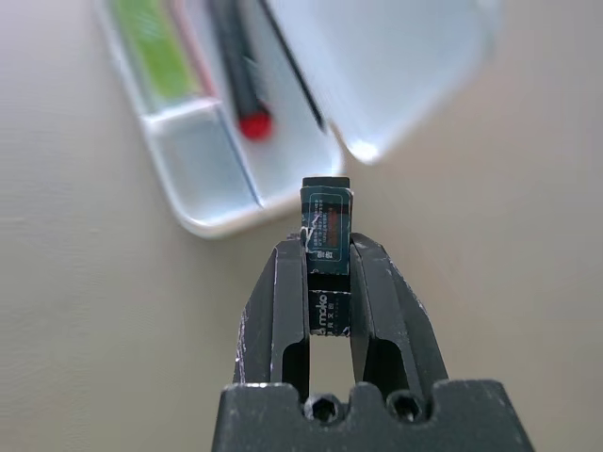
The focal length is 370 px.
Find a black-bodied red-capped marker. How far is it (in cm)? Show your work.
Location: (254, 117)
Endpoints: (227, 72), (257, 65)
Apparent size = √((257 - 227)² + (72 - 65)²) = 31 px
True size ≈ 1.6 cm
Distance = focal length × true size / apparent size = 370 × 1.6 / 31 = 19.1 cm
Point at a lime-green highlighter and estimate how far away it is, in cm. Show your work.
Location: (149, 33)
Endpoints: (134, 57), (178, 39)
Apparent size = √((178 - 134)² + (57 - 39)²) = 48 px
True size ≈ 2.5 cm
Distance = focal length × true size / apparent size = 370 × 2.5 / 48 = 19.3 cm
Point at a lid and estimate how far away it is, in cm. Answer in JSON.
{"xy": [378, 60], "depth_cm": 15.3}
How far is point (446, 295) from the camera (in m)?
0.192
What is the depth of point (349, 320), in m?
0.105
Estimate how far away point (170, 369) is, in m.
0.166
